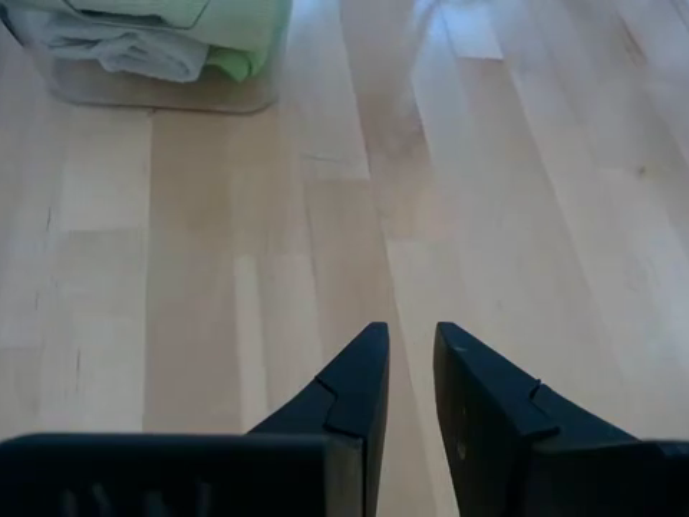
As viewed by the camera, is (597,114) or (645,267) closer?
(645,267)

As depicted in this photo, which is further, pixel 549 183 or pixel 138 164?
pixel 549 183

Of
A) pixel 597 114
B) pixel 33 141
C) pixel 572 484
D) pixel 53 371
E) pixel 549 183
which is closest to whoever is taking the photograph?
pixel 572 484

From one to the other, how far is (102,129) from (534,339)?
303 mm

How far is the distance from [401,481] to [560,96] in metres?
0.336

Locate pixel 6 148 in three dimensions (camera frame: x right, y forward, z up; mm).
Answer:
(-200, 286, 65)

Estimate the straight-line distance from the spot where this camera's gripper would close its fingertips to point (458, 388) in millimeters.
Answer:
29

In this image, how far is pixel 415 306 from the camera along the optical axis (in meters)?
0.282

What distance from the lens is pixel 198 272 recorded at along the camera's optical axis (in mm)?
271

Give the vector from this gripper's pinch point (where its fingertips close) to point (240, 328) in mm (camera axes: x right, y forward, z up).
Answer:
(-74, 152, -18)

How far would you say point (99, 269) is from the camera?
26.3 cm

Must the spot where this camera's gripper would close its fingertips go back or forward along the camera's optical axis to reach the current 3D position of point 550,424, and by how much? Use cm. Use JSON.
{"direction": "back", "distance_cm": 4.9}

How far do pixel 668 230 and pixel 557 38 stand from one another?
0.686 feet

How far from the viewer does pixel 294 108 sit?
1.102 ft

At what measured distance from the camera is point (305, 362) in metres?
0.257

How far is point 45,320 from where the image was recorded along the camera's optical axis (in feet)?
0.809

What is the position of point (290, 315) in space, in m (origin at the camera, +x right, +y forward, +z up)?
(-0.030, 0.268, -0.032)

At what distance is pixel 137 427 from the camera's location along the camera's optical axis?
231 mm

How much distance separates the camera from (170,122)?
313 millimetres

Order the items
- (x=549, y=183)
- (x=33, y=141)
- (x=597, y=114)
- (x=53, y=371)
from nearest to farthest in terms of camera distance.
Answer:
(x=53, y=371) < (x=33, y=141) < (x=549, y=183) < (x=597, y=114)

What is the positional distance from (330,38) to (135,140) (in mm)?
173

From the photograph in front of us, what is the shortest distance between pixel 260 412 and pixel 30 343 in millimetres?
120

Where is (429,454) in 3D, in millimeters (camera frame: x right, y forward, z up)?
(46, 245, -105)

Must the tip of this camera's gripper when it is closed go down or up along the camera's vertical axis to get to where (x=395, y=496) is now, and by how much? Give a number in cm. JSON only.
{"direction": "down", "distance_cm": 10.1}

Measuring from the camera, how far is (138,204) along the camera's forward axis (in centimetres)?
28.4

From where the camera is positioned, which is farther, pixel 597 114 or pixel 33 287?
pixel 597 114

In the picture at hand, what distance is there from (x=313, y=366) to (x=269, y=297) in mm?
47
